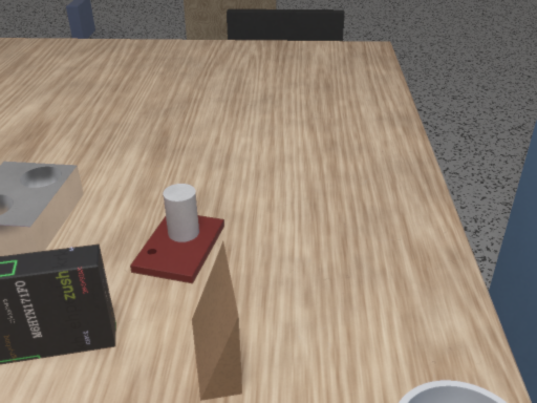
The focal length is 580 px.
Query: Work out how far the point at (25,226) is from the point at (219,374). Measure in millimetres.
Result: 214 millimeters
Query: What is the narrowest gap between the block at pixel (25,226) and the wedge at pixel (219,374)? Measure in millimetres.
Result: 150 millimeters
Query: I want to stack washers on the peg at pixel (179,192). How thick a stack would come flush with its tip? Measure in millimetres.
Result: 41 millimeters
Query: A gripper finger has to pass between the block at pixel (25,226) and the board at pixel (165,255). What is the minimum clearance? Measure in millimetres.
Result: 81 millimeters
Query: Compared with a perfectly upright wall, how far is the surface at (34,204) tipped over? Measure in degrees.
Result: 90 degrees
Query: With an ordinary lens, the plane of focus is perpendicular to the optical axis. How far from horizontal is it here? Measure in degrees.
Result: 56 degrees
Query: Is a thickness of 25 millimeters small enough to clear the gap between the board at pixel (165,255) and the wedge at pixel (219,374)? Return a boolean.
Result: True
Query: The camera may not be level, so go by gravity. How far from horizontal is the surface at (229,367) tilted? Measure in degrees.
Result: 90 degrees
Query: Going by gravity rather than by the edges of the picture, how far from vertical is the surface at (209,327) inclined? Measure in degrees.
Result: 21 degrees
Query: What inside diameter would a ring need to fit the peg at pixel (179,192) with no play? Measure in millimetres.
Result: 26 millimeters
